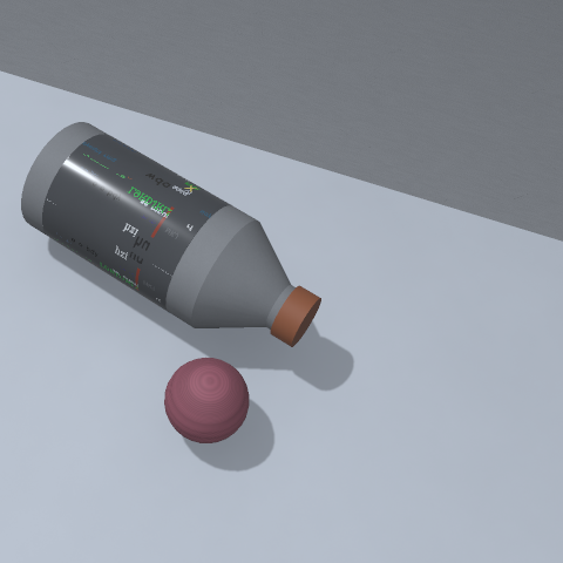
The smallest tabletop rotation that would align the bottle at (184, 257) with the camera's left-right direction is 32°.
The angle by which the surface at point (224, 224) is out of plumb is 81°.
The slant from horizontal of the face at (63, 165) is 23°.
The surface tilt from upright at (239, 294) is 36°.
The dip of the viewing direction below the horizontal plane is 55°.
